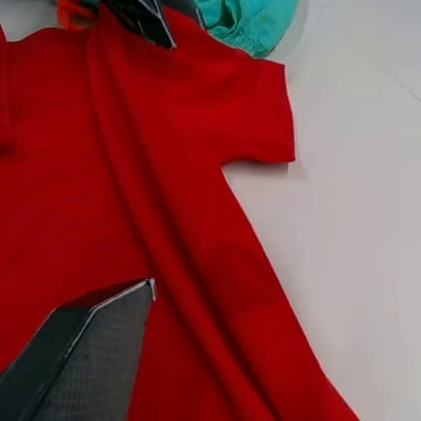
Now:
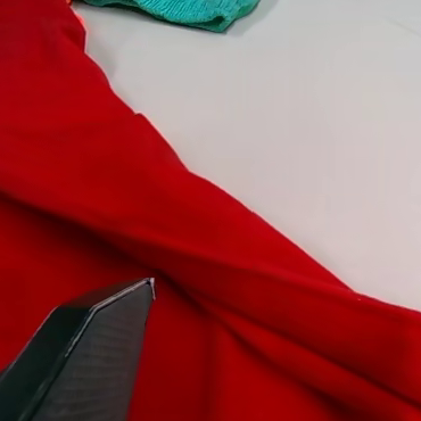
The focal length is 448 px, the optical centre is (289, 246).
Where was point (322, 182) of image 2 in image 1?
[298, 262]
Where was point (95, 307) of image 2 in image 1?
on the gripper
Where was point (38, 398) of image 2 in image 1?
on the gripper
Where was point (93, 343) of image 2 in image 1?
on the gripper
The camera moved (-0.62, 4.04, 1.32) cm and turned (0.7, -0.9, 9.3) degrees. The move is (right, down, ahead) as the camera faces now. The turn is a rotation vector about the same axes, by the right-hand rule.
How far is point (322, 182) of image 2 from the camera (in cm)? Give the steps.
Same point in image 1: (298, 262)
Lens distortion: small
Without the rotation = (298, 262) rotated by (-0.7, 0.9, -9.3) degrees = (308, 265)
Shift in y = 265 - 182 = 83 px
Pixels from centre = 265 - 246 = 19 px
Depth = (focal length · move down - pixels from centre · move ahead) / shift = (448 · 4.04 - 19 · 1.32) / 83 = (1809.92 - 25.08) / 83 = 1784.84 / 83 = 21.5 cm
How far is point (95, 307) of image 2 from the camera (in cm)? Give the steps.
Same point in image 1: it moves with the camera, so can't triangulate
Depth by eye ≈ 7.4 cm
